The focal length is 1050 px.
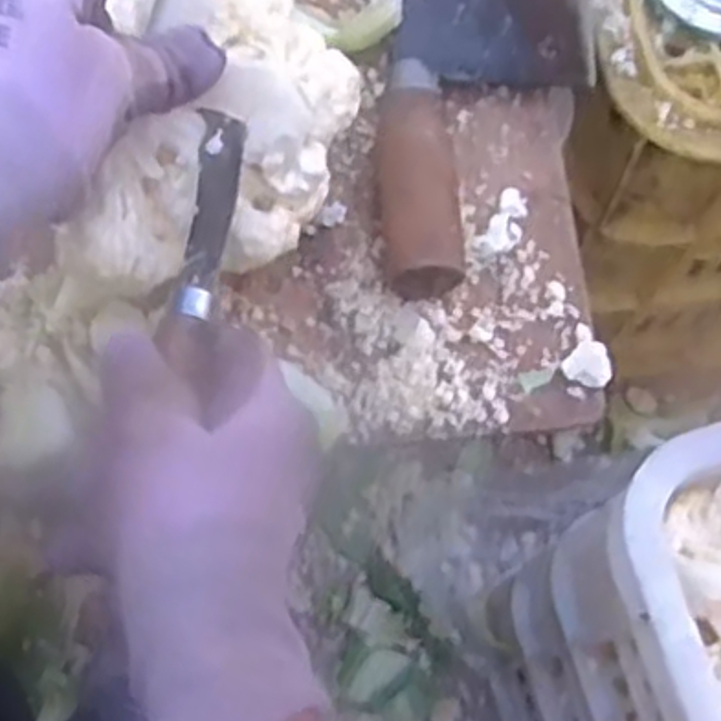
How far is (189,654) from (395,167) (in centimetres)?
24.0

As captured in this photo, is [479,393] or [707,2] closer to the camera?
[479,393]

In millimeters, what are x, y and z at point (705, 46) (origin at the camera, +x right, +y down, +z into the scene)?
(147, -133, 511)

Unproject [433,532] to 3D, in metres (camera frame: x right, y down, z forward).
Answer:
(0.048, 0.116, 0.707)

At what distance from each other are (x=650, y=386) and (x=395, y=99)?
38.5cm

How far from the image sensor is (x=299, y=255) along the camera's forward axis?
44.9 cm

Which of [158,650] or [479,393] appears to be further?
[479,393]

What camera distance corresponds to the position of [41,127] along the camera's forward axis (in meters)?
0.302

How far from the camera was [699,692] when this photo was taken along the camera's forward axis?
40.1 centimetres

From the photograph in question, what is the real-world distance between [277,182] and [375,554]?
1.179 feet

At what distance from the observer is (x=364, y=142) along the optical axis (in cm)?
47.1

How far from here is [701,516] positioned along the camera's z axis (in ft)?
1.508

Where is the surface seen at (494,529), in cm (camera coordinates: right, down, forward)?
(8.8, 11.4, 71.7)

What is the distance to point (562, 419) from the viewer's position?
1.445 ft

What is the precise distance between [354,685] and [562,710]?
0.145 m

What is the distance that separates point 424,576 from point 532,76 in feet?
1.099

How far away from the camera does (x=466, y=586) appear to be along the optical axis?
2.267 feet

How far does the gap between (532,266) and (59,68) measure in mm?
223

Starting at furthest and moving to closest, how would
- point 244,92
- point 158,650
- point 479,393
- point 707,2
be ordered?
point 707,2 > point 479,393 > point 244,92 > point 158,650

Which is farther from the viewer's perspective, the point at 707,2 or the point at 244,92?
the point at 707,2

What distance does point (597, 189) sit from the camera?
1.828 feet

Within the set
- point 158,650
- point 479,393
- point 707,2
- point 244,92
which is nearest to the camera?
point 158,650

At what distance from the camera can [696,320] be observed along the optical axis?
0.713m
